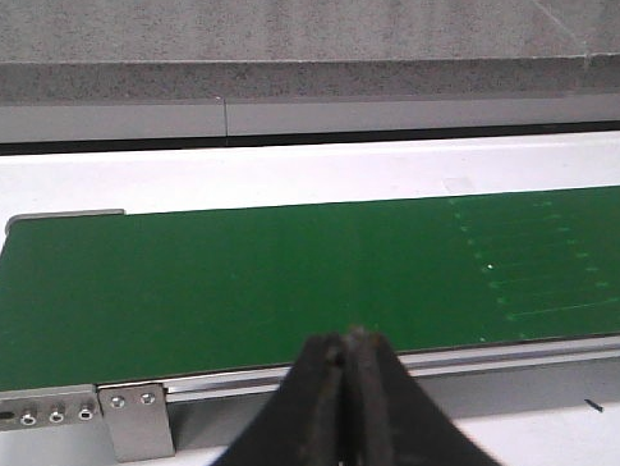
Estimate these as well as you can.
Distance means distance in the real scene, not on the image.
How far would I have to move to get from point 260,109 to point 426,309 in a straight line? 33.0 cm
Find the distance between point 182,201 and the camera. 58.9 cm
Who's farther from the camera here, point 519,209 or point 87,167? Point 87,167
